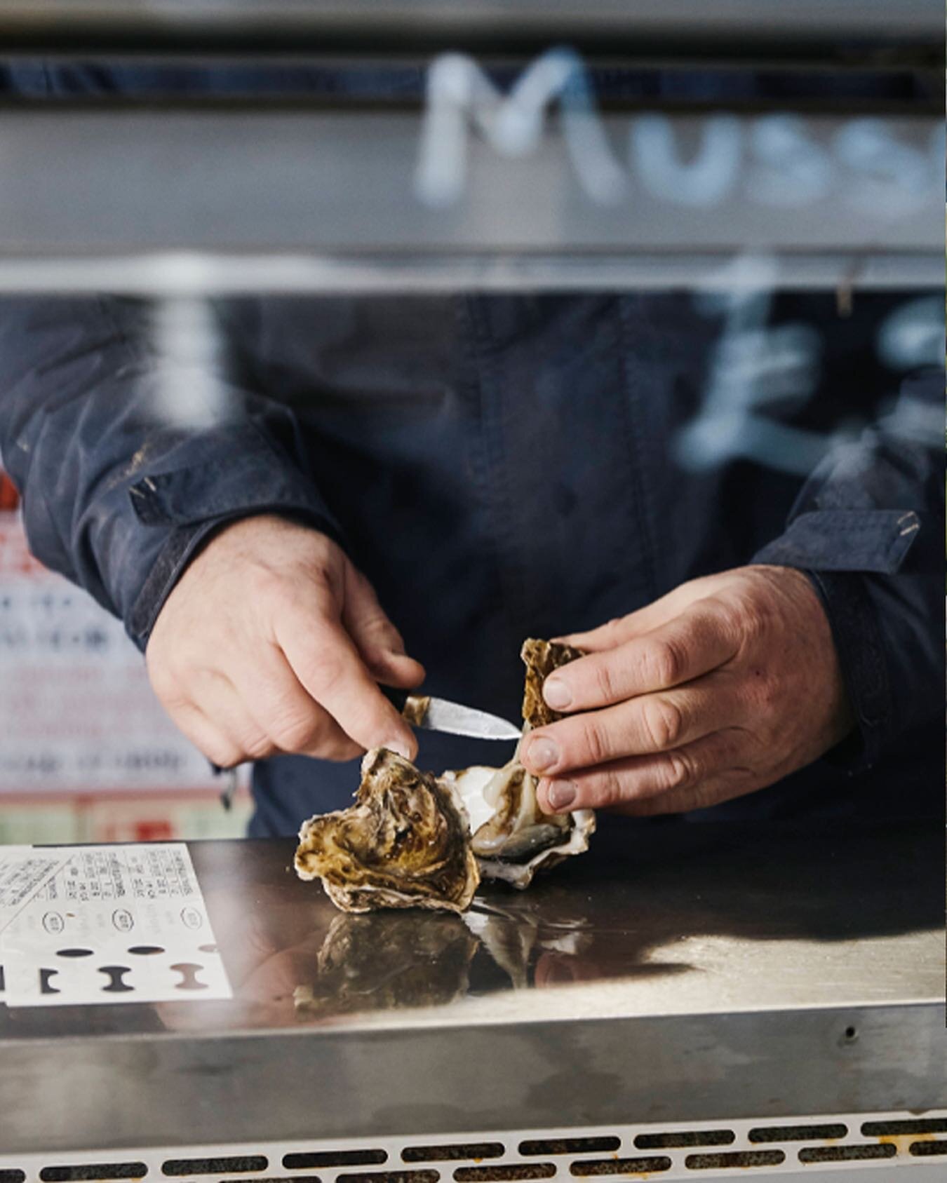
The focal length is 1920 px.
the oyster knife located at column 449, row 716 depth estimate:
0.97 m
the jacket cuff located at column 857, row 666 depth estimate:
1.05 m
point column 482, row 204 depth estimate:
0.80 m
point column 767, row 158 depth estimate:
0.84 m
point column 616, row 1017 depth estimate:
0.72 m
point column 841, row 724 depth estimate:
1.07 m
